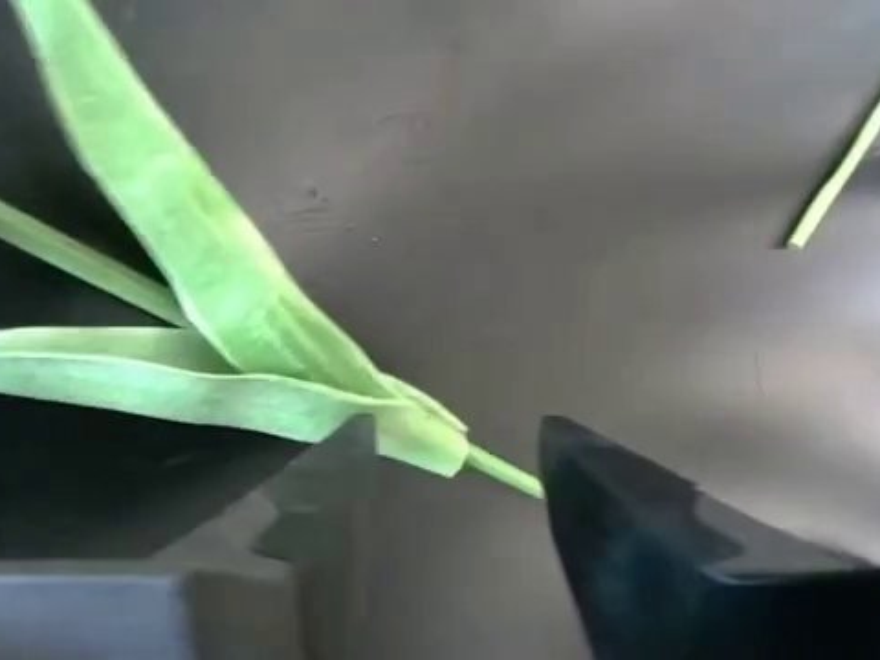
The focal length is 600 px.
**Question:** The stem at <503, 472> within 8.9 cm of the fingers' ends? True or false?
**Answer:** True

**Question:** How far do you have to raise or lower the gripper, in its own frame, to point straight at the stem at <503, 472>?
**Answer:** Down by 2.7 cm

